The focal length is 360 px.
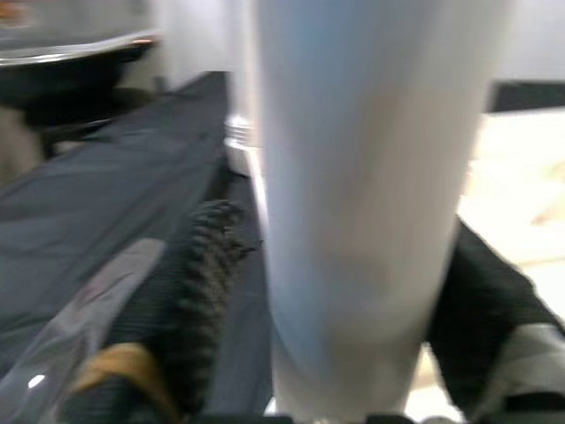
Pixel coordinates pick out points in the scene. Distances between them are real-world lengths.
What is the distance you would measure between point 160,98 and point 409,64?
751mm

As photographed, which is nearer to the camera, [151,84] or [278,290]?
[278,290]

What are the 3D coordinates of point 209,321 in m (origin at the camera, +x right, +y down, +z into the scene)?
(-0.013, 0.020, 0.066)

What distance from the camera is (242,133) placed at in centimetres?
37.7

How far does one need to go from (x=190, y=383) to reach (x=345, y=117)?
0.182 feet

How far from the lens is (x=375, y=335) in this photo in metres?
0.063

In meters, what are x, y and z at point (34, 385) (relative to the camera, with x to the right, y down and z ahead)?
(-0.147, 0.103, 0.213)

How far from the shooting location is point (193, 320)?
65 millimetres

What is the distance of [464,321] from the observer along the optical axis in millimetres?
62

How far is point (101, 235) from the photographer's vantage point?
331 mm

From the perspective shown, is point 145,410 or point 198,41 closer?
point 145,410

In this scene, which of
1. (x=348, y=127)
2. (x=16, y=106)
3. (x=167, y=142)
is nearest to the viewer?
(x=348, y=127)

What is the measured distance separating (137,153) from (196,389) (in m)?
0.462

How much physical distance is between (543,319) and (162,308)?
0.210 ft

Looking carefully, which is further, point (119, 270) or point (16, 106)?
point (16, 106)

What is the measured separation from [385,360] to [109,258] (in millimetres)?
291

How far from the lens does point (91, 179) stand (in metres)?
0.424

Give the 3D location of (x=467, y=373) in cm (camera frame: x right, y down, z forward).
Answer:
(3.2, 2.8, 6.3)

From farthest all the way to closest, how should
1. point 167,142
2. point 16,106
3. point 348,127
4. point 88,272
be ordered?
1. point 16,106
2. point 167,142
3. point 88,272
4. point 348,127

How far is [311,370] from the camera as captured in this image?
6.9 cm

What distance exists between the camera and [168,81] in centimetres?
85.7

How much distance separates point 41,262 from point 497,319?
0.344m

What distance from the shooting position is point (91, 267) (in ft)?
0.973
